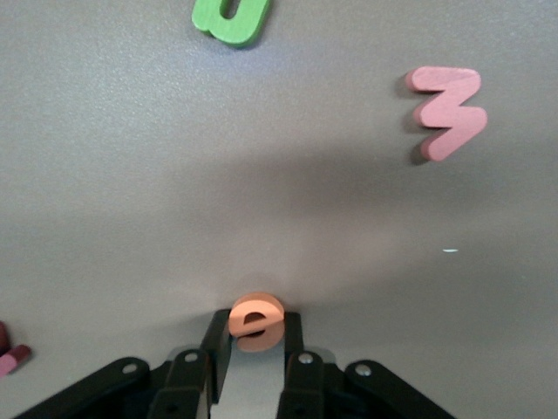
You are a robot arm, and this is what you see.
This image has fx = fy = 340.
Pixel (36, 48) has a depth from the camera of 5.2 inches.
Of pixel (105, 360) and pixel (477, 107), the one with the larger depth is pixel (105, 360).
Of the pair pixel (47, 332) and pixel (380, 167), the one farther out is pixel (47, 332).
